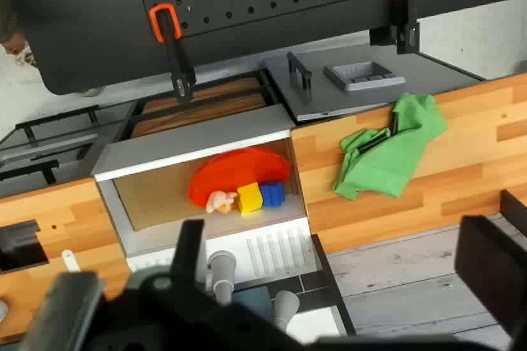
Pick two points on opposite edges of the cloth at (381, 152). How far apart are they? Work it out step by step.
Actual size ≈ 20.3 cm
Opposite edges: (348, 200), (422, 94)
Apparent size = √((422 − 348)² + (200 − 94)²) = 129 px
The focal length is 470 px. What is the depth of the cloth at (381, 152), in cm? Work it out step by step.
Distance = focal length × actual size / apparent size = 470 × 20.3 / 129 = 74.0 cm
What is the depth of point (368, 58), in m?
1.054
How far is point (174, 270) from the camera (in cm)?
12.2
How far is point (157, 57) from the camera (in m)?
0.556
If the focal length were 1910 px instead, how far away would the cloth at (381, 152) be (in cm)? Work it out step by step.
Distance = focal length × actual size / apparent size = 1910 × 20.3 / 129 = 300.6 cm
